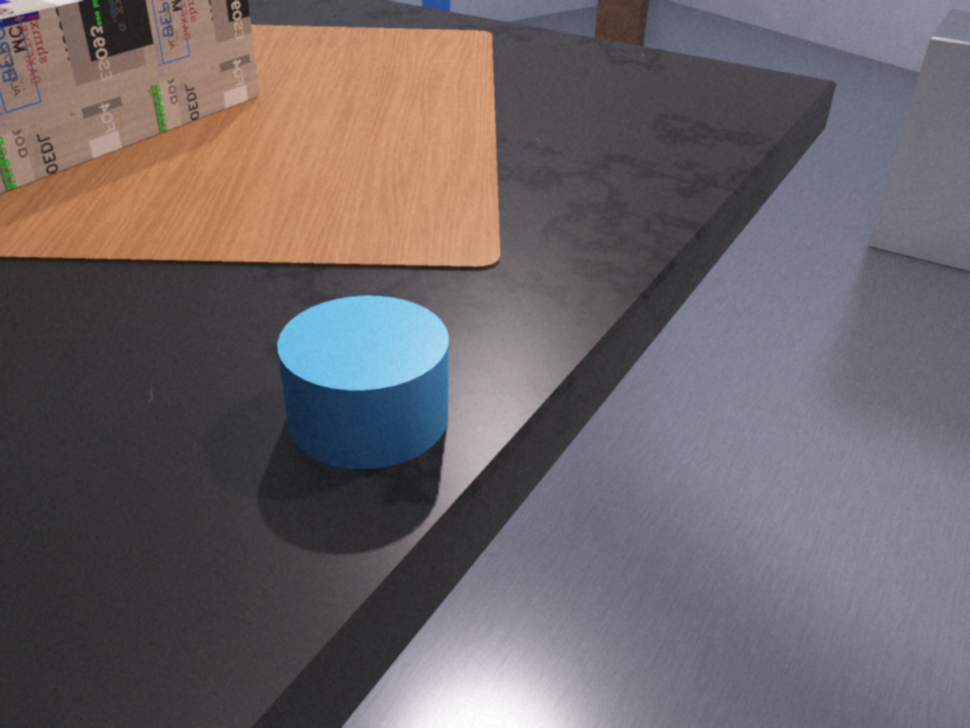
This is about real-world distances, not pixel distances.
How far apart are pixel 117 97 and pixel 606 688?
0.854 m

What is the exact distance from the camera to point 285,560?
0.199 meters

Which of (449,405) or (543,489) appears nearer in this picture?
(449,405)

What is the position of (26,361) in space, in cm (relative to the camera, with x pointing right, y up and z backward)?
(-13.2, 0.1, -25.8)

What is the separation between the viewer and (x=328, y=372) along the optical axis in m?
0.216

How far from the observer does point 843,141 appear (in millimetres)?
2436

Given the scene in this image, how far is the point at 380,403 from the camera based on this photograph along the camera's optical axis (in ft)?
0.701

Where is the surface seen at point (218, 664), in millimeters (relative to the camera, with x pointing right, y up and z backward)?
(-52, -59, -177)

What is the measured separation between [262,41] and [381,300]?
13.41 inches

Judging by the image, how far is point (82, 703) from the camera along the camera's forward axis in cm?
16.9

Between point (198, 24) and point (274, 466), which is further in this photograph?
point (198, 24)

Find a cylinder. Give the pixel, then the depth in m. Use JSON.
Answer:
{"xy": [365, 381], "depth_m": 0.213}

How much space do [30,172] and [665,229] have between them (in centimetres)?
24.7

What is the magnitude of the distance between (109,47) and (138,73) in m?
0.018

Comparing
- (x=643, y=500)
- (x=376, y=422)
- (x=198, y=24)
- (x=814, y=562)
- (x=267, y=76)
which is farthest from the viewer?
(x=643, y=500)

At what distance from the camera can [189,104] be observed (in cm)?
40.8

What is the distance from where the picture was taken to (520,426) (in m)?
0.240

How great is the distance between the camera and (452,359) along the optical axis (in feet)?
0.868
